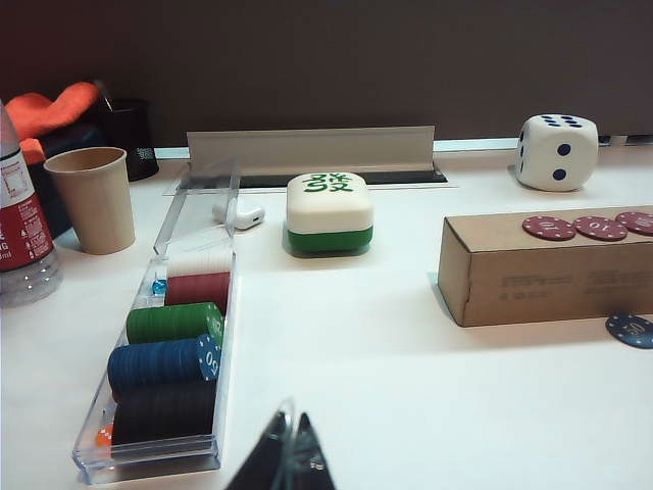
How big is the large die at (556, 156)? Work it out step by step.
Actual span ≈ 10.1 cm
Edge pixels: (556, 114), (556, 190)
Span in the image = 190 - 114 = 76 px
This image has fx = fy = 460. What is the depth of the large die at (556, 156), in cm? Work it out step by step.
Depth = focal length * actual span / span in the image = 460 * 10.1 / 76 = 61.1 cm
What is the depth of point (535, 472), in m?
0.258
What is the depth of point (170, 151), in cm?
74.9
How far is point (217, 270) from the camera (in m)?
0.379
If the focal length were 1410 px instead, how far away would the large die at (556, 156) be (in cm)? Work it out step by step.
Depth = focal length * actual span / span in the image = 1410 * 10.1 / 76 = 187.4 cm
